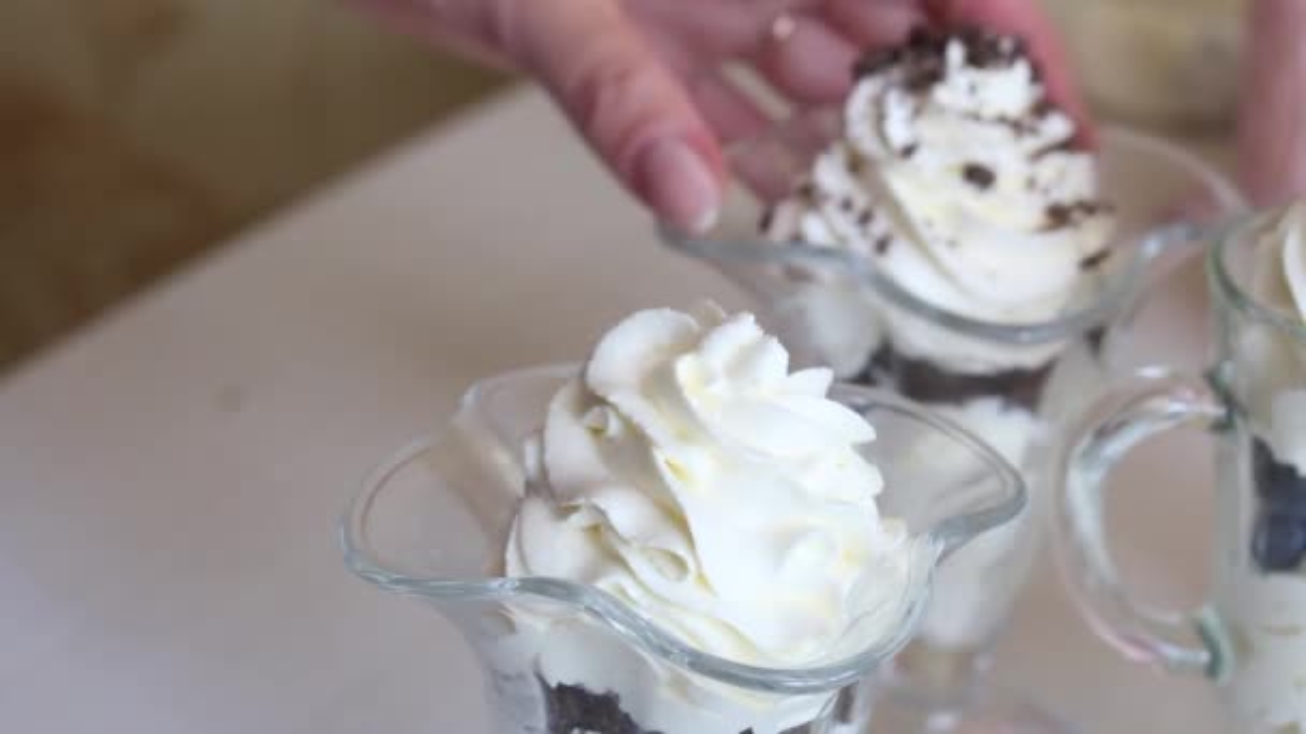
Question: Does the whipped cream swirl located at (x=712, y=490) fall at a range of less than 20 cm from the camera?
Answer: no

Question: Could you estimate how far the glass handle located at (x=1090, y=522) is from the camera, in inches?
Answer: 18.0 in

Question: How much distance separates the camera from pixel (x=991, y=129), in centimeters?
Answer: 48.3 cm

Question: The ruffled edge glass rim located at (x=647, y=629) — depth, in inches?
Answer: 14.6 in

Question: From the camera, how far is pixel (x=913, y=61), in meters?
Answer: 0.495 m

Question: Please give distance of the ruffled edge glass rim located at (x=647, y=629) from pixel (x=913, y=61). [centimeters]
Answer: 17.0 cm

